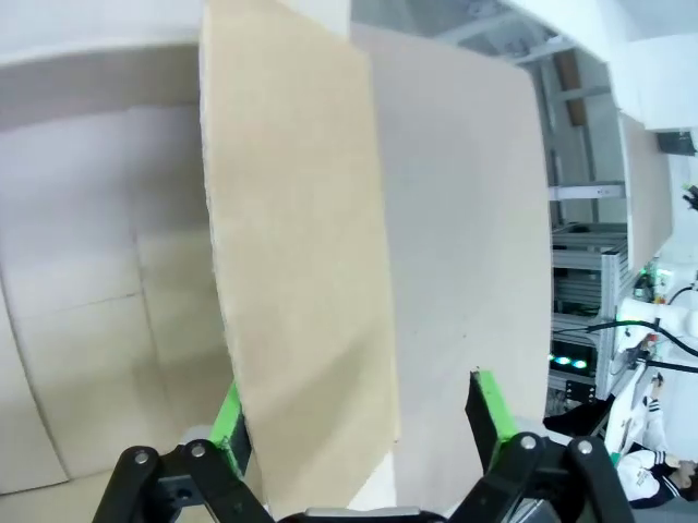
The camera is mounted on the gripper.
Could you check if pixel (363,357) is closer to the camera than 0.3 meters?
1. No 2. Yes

2

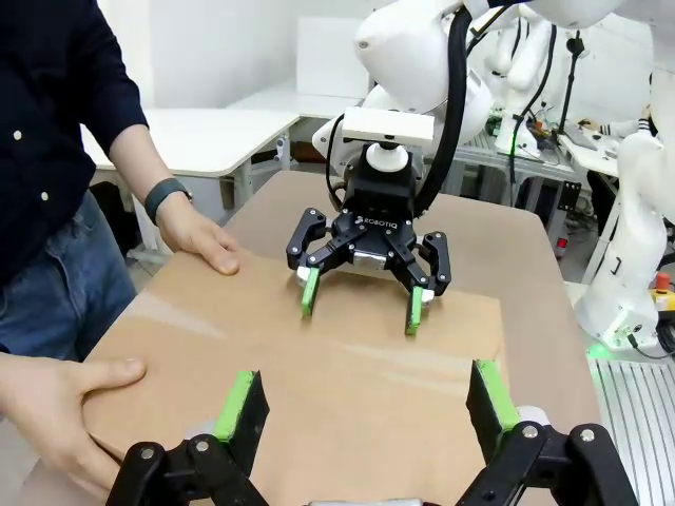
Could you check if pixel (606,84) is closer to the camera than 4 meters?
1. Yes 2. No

1

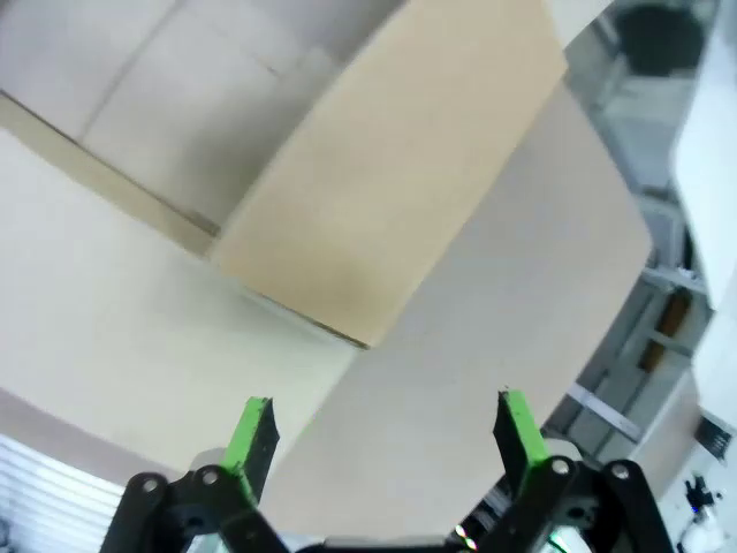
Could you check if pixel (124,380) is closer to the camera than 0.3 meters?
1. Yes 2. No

1

